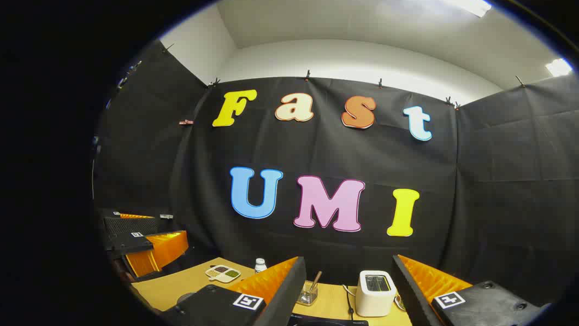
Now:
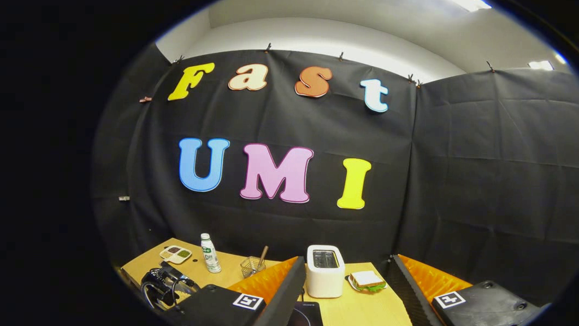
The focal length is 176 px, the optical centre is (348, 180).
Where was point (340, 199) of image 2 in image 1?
[390, 227]
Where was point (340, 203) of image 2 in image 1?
[389, 231]
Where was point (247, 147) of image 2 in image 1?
[300, 179]
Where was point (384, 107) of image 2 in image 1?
[428, 135]
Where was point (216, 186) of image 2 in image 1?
[269, 214]
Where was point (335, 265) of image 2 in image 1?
[386, 288]
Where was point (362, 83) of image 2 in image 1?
[405, 111]
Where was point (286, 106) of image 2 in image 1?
[335, 138]
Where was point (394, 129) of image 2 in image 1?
[439, 157]
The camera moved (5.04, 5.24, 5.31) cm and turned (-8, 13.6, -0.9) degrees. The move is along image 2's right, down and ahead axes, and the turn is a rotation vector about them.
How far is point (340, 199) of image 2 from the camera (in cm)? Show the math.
Match in image 1: (390, 227)
Lens distortion: too large to triangulate
Depth by eye ≈ 98.0 cm
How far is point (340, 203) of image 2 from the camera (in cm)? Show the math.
Match in image 1: (389, 231)
Lens distortion: too large to triangulate
Depth by eye ≈ 97.9 cm
